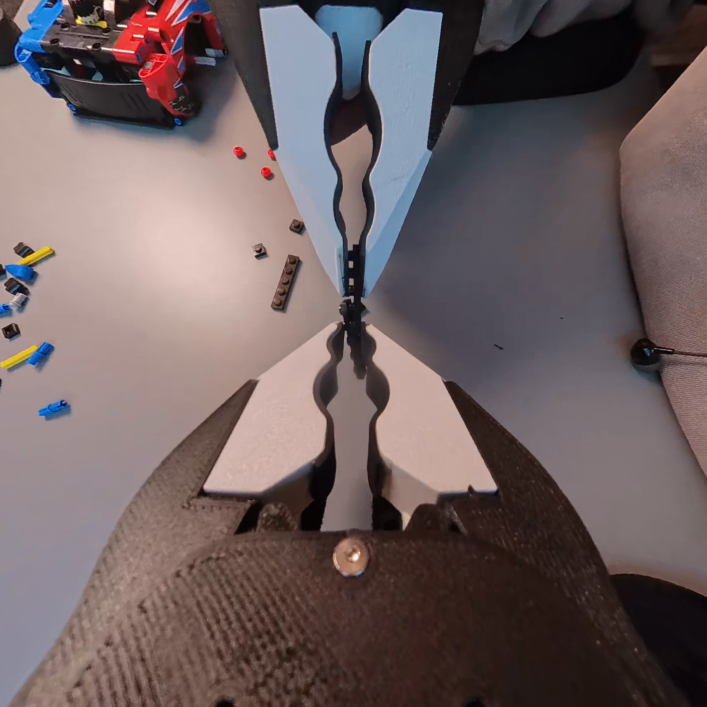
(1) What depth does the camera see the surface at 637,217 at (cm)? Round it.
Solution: About 19 cm.
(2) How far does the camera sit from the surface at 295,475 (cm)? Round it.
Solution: Somewhere near 7 cm.
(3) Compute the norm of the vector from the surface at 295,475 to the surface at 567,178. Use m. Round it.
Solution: About 0.28 m apart.
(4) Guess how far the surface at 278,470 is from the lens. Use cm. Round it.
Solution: I'd estimate 7 cm.
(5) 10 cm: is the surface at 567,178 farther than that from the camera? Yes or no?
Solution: Yes
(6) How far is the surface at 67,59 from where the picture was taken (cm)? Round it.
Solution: 22 cm from the camera.
